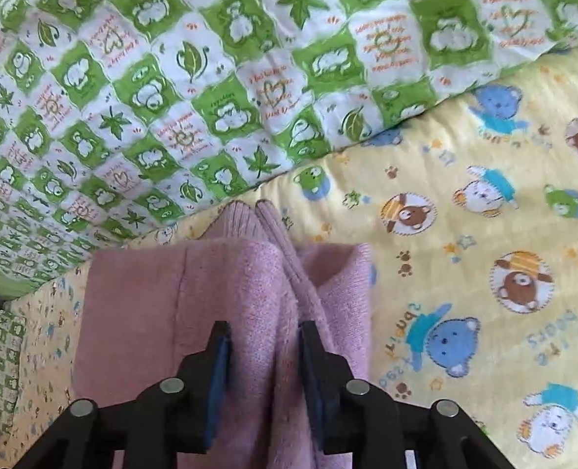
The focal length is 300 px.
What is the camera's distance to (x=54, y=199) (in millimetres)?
252

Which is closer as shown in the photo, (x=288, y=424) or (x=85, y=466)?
(x=85, y=466)

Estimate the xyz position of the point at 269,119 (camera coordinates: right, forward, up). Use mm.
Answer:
(-12, 190, 77)

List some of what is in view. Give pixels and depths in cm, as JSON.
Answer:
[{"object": "yellow bear-print sheet", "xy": [511, 233], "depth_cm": 12.2}, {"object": "green-and-white patterned quilt", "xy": [192, 51], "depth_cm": 16.0}, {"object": "sweater", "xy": [266, 320], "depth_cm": 11.4}]

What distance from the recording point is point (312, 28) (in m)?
0.14

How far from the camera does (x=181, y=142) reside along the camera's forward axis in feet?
0.70

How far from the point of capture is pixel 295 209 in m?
0.21

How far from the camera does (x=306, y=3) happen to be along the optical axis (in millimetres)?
126

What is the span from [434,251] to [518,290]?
50mm

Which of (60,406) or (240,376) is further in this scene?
(60,406)

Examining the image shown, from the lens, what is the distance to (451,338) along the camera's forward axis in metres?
0.12

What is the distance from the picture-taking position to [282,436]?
0.305 feet

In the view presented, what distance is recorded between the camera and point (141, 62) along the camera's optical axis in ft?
0.53

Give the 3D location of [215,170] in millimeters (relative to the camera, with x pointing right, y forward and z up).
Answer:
(-60, 239, 53)

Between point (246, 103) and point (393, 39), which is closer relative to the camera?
point (393, 39)

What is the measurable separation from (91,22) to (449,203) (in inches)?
9.90

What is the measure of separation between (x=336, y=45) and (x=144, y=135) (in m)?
0.15

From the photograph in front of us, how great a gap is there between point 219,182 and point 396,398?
0.21m
